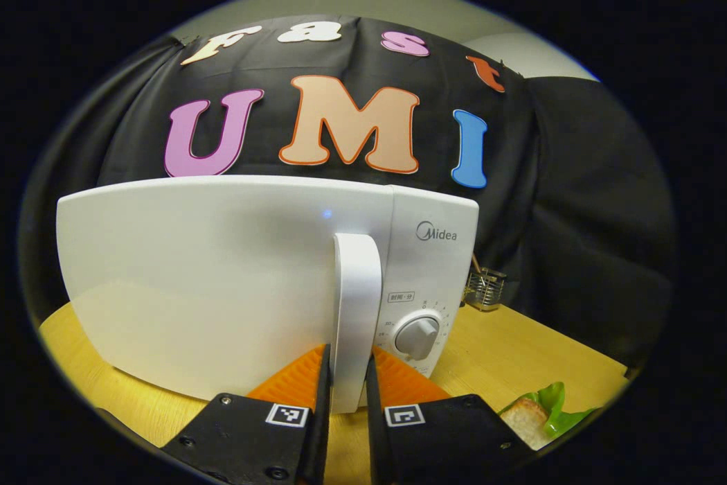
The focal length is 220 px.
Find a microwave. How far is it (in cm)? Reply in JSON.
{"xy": [223, 277], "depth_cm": 11.5}
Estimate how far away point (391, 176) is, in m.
0.503
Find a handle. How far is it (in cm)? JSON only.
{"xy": [356, 305], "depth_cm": 10.2}
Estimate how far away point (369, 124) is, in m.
0.450
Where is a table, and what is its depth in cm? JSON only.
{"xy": [500, 353], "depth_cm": 27.6}
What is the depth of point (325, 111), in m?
0.426
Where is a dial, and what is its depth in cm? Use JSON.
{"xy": [417, 337], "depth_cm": 14.1}
